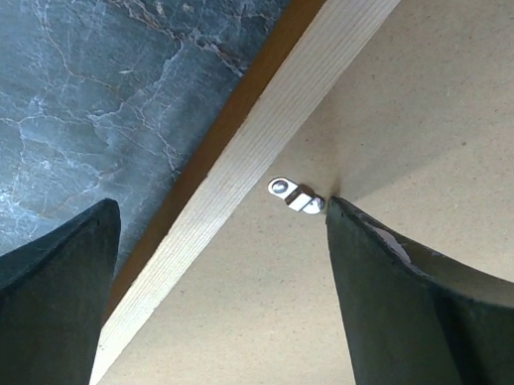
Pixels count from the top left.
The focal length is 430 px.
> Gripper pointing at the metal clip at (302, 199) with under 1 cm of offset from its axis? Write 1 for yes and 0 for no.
0
